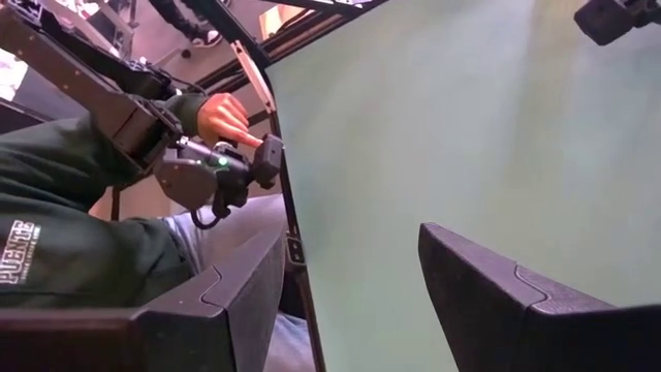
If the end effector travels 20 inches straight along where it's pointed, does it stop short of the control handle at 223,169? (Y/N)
N

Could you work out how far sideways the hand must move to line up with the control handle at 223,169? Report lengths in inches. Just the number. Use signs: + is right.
-5.4

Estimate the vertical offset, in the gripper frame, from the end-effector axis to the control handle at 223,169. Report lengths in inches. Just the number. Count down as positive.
2.8

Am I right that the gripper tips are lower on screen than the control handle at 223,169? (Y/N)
Y

